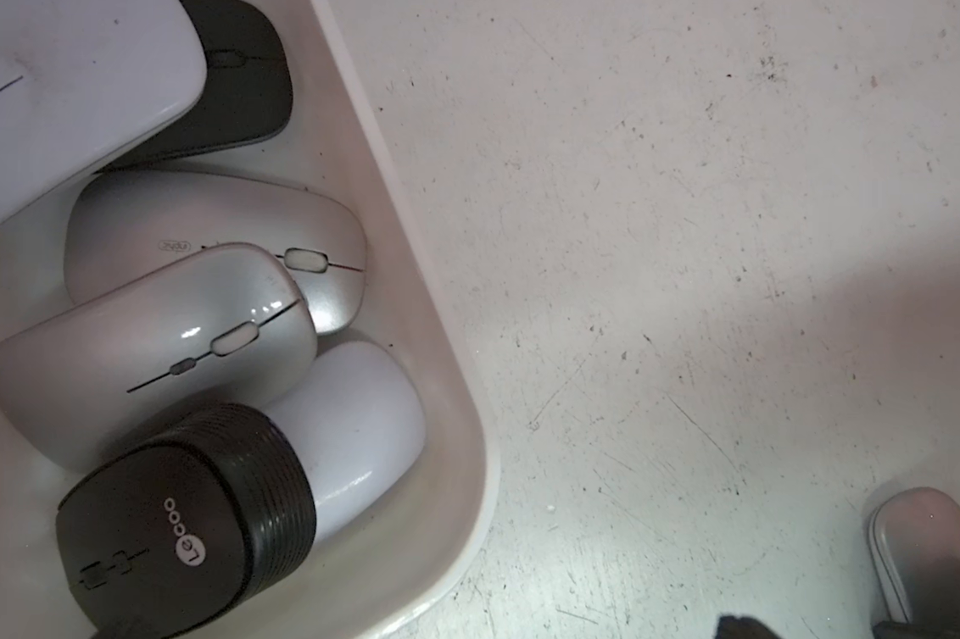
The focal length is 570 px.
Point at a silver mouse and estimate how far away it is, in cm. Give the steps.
Location: (206, 331)
Edge pixels: (7, 416), (303, 299)
Apparent size = sqrt((303 - 7)^2 + (416 - 299)^2) = 318 px
True size ≈ 11.2 cm
Depth = focal length * true size / apparent size = 570 * 11.2 / 318 = 20.1 cm
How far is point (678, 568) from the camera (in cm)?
27.1
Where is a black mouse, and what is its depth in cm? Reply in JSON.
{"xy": [240, 113], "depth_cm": 22.4}
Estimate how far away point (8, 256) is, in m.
0.219
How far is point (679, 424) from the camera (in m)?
0.277
